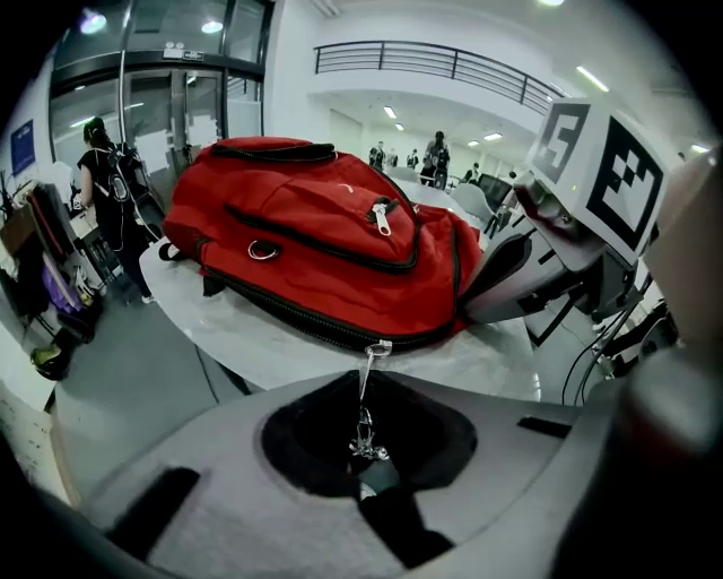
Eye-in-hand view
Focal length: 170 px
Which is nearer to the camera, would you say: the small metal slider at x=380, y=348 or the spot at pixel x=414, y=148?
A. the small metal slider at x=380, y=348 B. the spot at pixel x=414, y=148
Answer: A
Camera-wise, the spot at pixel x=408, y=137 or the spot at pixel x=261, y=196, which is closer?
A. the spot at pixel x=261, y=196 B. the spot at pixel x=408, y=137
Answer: A
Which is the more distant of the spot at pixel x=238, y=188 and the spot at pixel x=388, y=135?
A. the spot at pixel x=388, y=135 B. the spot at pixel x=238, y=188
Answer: A
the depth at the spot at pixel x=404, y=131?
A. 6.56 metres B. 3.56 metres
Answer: B
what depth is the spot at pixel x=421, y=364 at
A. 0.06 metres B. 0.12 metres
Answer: B
